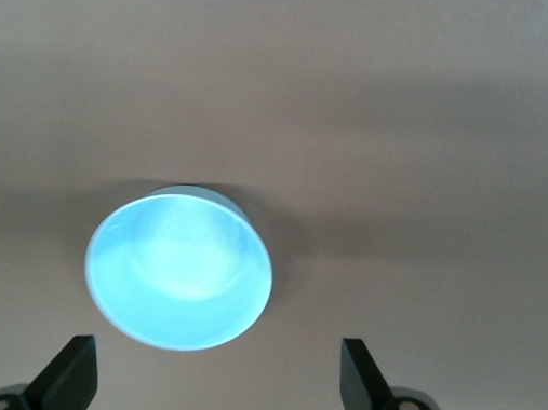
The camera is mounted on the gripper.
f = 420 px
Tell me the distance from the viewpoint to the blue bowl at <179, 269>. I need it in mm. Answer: 315 mm
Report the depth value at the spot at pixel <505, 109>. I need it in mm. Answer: 277 mm
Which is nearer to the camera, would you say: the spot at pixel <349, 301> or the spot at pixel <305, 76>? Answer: The spot at pixel <305, 76>
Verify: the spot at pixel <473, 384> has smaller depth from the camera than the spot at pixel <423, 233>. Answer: Nope
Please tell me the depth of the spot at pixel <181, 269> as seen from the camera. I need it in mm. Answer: 315 mm
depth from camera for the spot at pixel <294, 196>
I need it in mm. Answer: 297 mm
